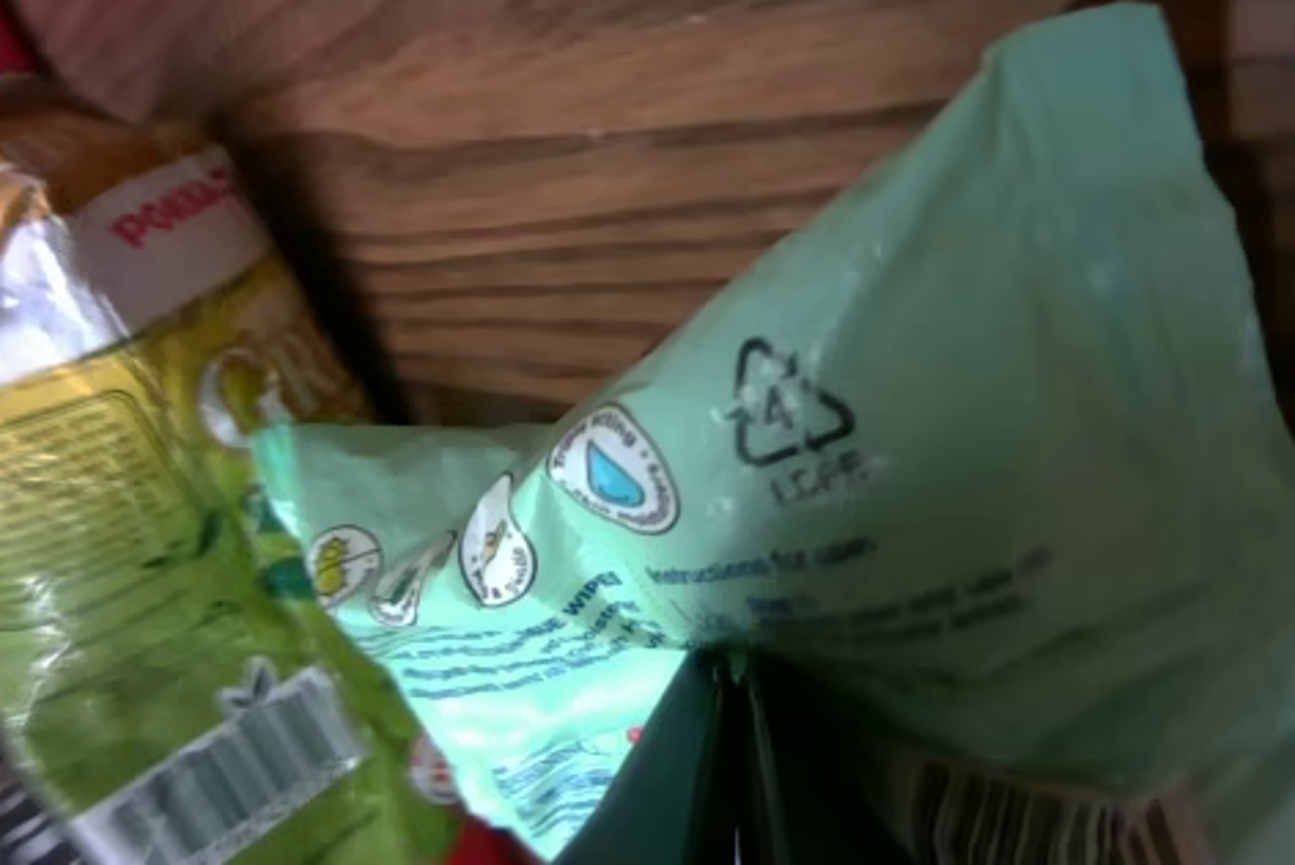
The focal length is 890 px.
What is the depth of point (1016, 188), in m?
0.07
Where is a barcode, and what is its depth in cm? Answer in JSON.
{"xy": [989, 822], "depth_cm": 7.9}
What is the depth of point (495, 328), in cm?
12.3
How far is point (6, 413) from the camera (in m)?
0.11
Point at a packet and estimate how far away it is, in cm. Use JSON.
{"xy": [934, 481], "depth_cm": 7.2}
